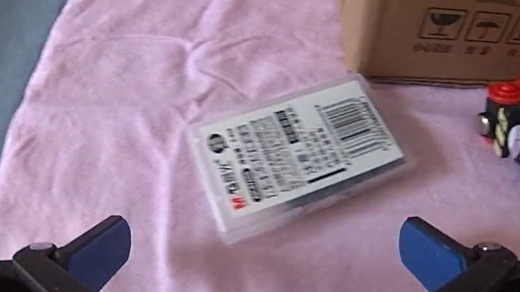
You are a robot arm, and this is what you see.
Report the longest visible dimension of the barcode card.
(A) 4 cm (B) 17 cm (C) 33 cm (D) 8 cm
D
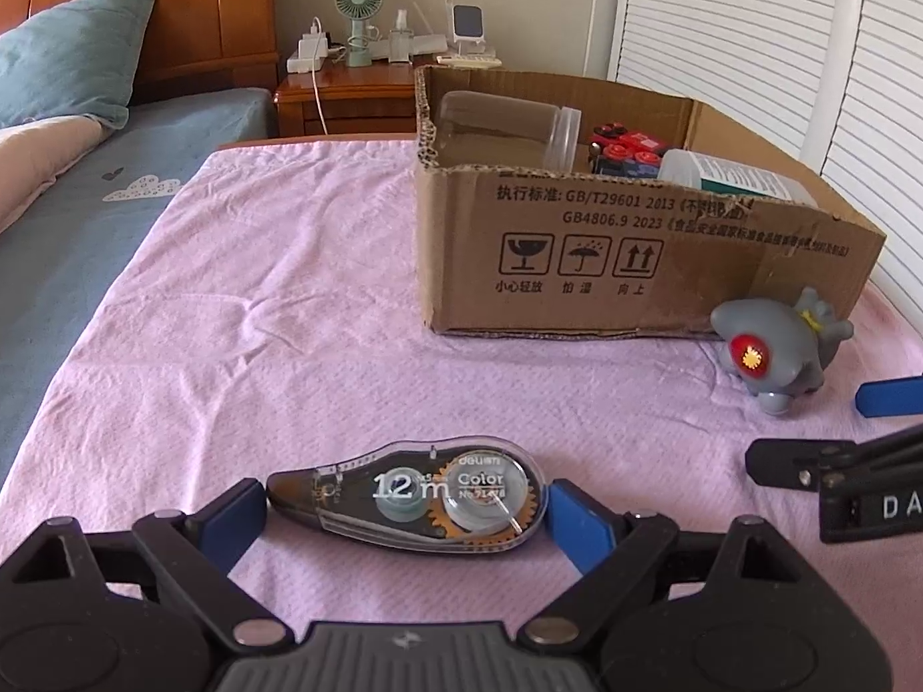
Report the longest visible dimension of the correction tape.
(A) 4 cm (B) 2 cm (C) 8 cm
C
